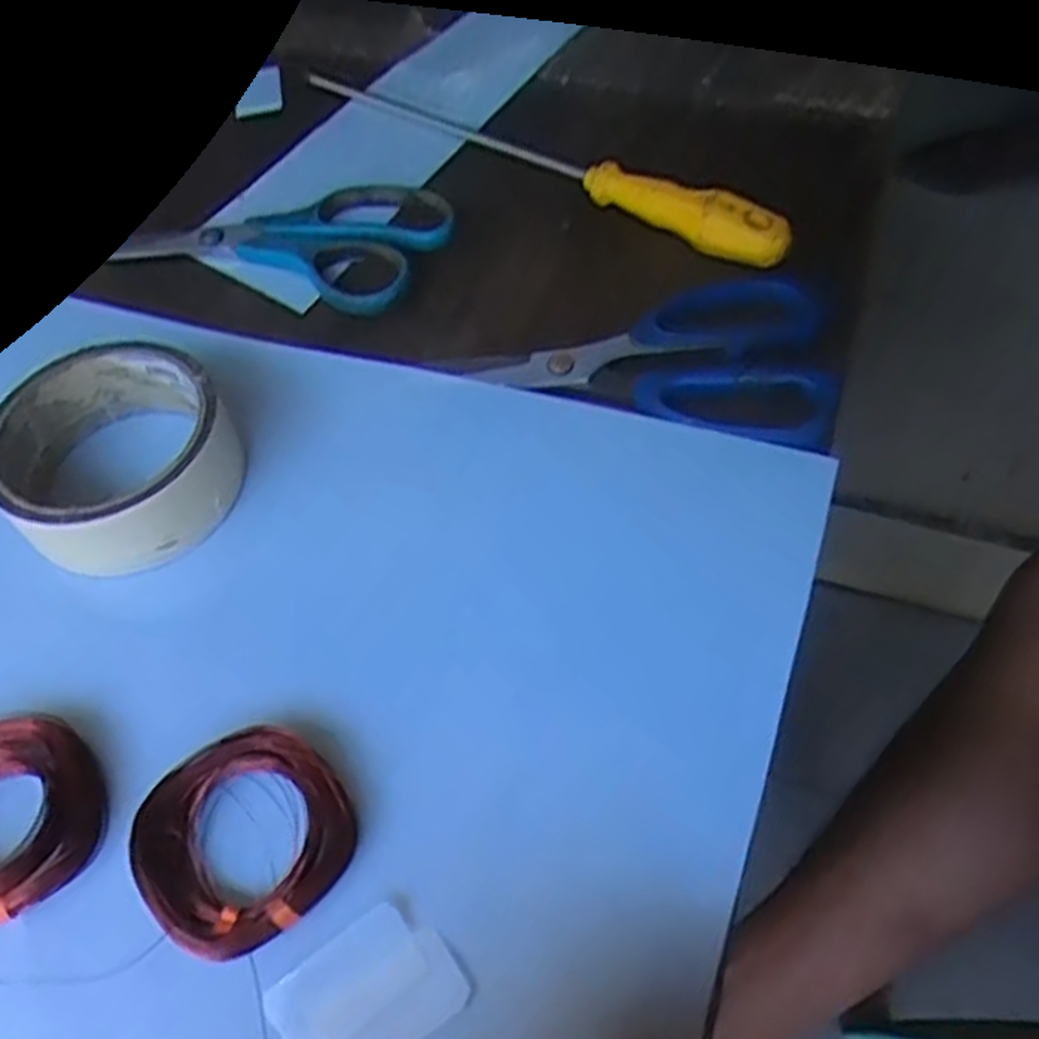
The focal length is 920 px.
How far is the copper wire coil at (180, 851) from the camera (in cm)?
28.7
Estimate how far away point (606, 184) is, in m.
0.461
